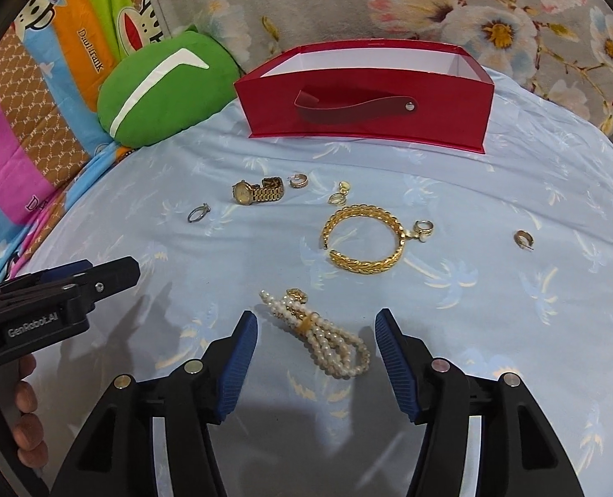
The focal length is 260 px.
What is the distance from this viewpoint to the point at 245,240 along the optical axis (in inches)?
7.79

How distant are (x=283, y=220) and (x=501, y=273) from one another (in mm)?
170

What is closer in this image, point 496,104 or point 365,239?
point 365,239

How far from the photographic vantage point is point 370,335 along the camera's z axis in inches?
5.13

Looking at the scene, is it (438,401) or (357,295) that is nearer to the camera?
(438,401)

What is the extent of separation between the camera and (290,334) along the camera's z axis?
0.14m

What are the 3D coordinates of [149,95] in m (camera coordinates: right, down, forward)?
(-0.348, -0.337, 0.412)

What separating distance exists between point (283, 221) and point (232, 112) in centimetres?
37.3

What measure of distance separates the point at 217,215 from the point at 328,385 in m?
0.18

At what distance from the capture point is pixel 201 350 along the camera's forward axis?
0.455 ft

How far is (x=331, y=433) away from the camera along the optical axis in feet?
0.32

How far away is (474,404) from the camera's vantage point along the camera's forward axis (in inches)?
2.28

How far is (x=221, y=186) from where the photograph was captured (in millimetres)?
263

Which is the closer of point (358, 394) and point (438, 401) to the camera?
point (438, 401)

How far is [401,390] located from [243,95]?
1.195ft

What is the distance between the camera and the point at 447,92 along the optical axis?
20.5 cm

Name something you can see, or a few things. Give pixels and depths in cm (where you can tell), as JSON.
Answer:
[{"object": "pearl bracelet", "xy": [318, 334]}, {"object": "light blue palm-print sheet", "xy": [522, 174], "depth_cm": 20.6}, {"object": "silver ring", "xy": [199, 214]}, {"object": "gold bangle", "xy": [369, 240]}, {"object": "gold watch", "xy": [256, 190], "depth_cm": 22.5}, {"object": "red open box", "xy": [364, 99], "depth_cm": 25.4}]

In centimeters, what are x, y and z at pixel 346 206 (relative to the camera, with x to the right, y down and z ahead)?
(3.1, -3.2, 19.6)
